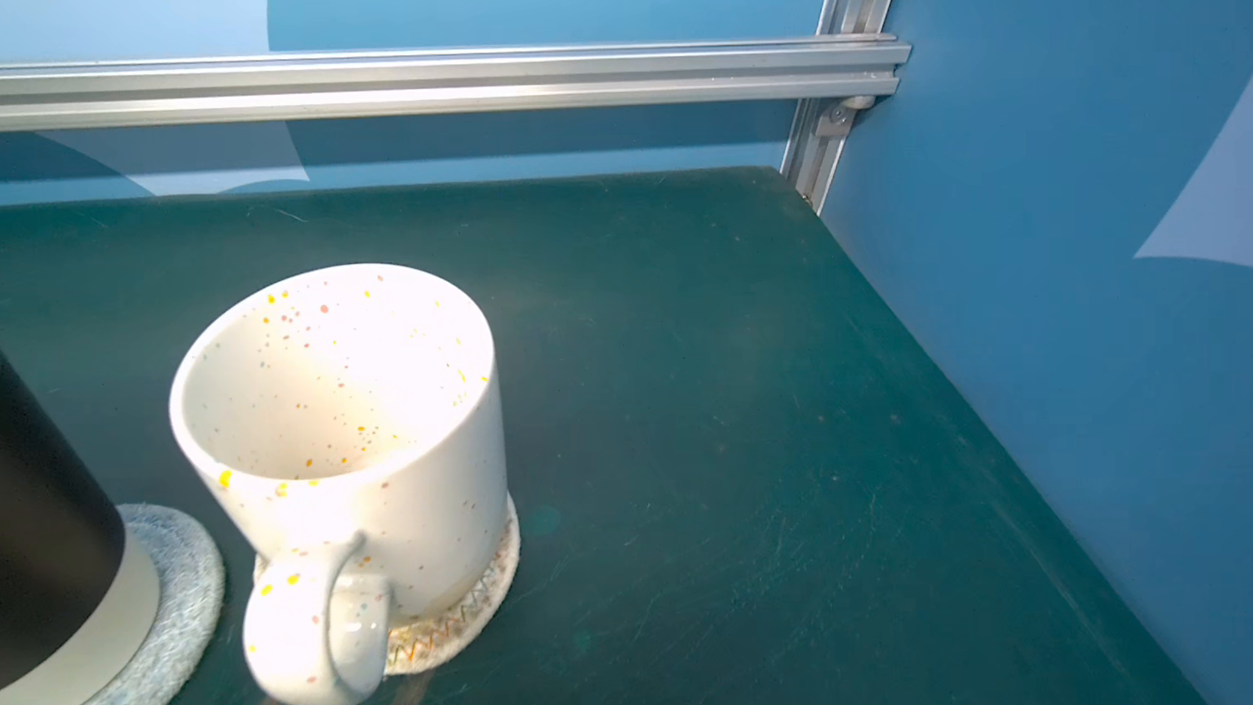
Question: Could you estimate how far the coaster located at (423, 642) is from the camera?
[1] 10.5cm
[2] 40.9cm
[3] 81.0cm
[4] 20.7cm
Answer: [4] 20.7cm

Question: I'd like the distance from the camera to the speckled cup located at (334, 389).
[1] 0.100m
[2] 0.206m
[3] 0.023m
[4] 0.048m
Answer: [2] 0.206m

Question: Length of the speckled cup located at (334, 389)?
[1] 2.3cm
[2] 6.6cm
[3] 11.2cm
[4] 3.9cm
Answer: [3] 11.2cm

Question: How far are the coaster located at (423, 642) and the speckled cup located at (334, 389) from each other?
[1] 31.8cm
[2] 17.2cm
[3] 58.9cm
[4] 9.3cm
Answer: [4] 9.3cm

